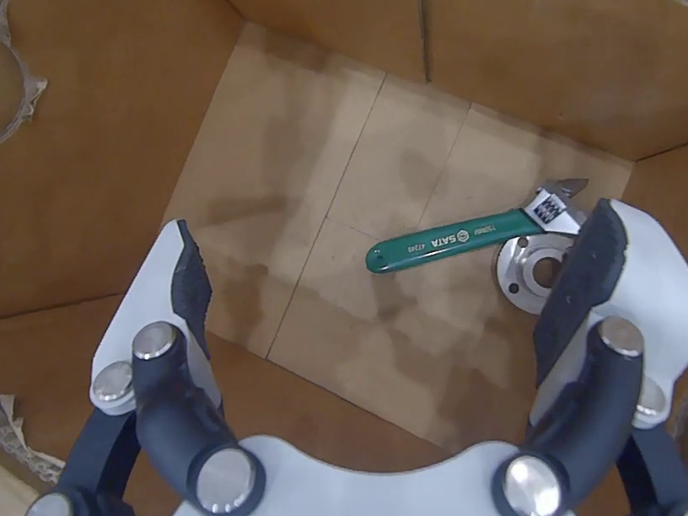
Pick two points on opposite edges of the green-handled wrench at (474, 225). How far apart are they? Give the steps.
True size: about 12.9 cm
Endpoints: (372, 247), (571, 206)
Size in pixels = sqrt((571 - 372)^2 + (247 - 206)^2) = 203 px
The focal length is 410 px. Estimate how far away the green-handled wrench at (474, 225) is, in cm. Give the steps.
Depth = focal length * true size / size in pixels = 410 * 12.9 / 203 = 26.1 cm
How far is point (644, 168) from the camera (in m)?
0.231
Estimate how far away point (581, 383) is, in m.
0.072
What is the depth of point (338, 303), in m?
0.284
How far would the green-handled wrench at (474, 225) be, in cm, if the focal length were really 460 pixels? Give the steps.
Depth = focal length * true size / size in pixels = 460 * 12.9 / 203 = 29.2 cm
